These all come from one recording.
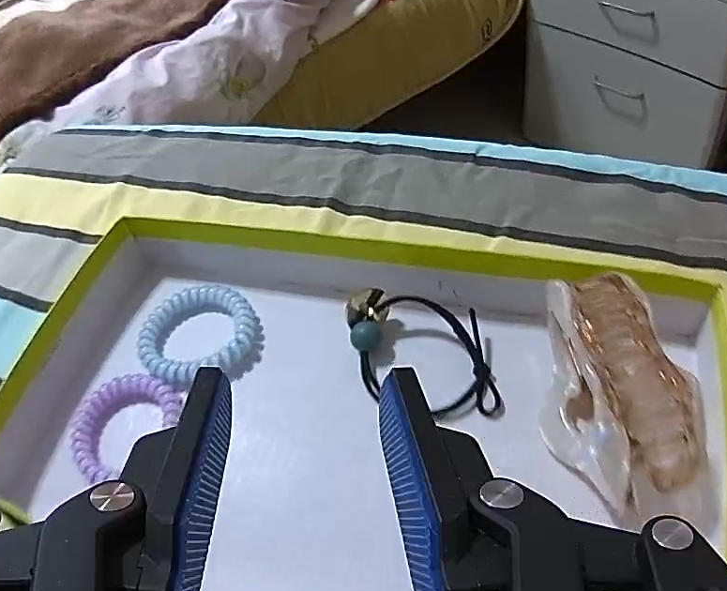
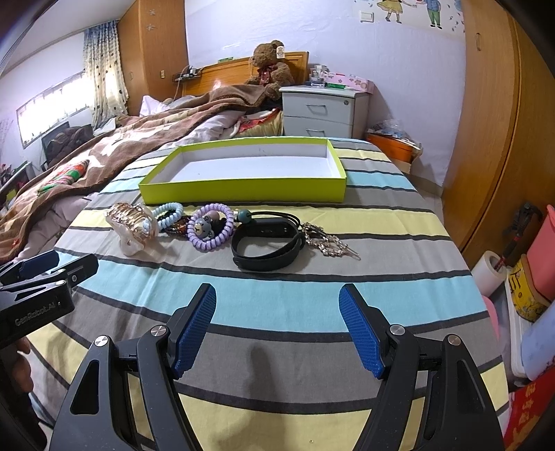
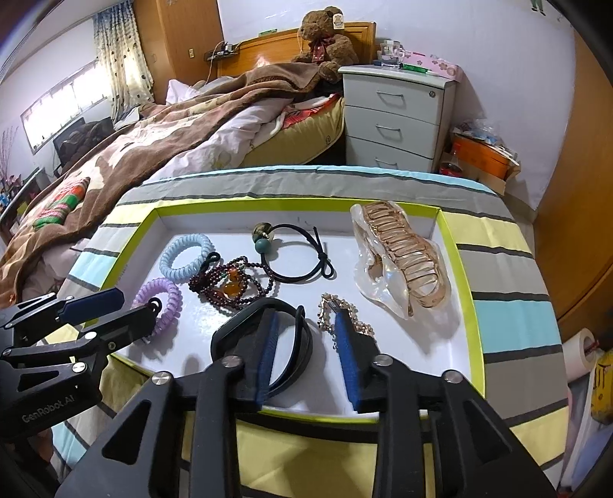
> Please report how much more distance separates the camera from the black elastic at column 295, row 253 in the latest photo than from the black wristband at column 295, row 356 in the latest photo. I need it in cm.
7 centimeters
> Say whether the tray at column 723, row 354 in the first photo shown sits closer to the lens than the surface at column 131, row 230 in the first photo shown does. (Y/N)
Y
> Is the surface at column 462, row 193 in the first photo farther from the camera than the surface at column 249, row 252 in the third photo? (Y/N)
Y
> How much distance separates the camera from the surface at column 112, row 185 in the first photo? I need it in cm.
34 centimeters
